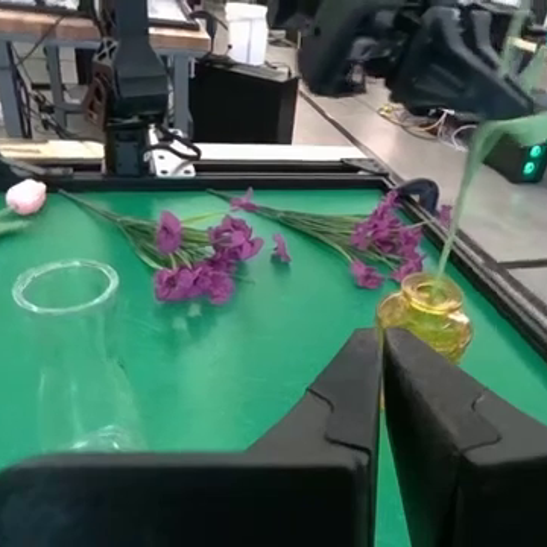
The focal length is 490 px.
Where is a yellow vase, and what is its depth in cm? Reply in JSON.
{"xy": [423, 309], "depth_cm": 34.6}
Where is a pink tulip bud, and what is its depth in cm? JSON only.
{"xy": [25, 195], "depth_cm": 54.5}
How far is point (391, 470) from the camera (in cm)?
34.2
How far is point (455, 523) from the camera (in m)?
0.064
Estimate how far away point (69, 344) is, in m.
0.234
